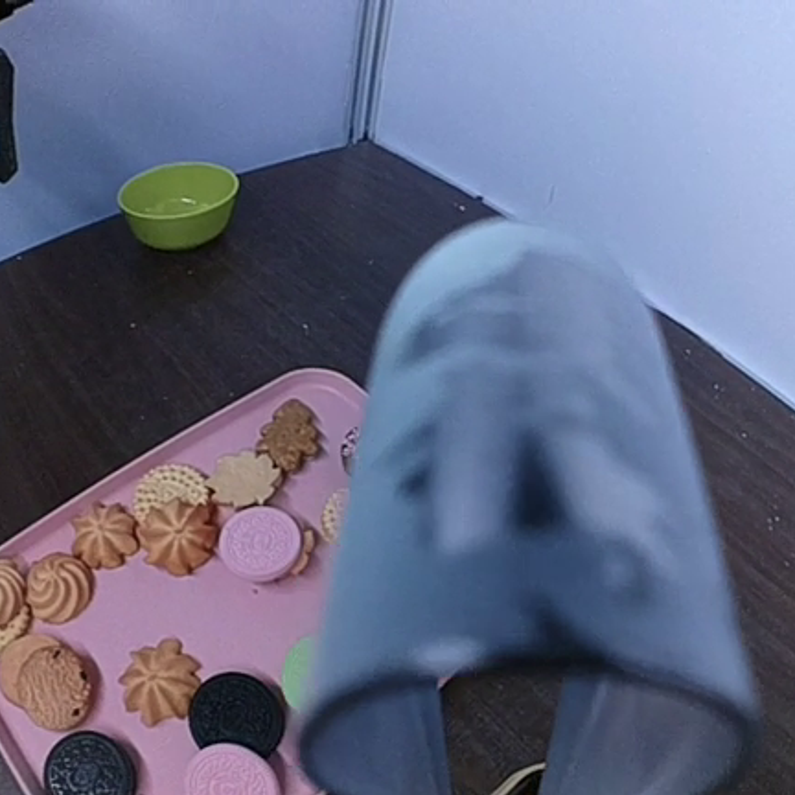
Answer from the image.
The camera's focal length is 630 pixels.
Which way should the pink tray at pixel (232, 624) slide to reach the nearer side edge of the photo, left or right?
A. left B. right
A. left
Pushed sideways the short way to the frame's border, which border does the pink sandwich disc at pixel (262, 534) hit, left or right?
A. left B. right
A. left
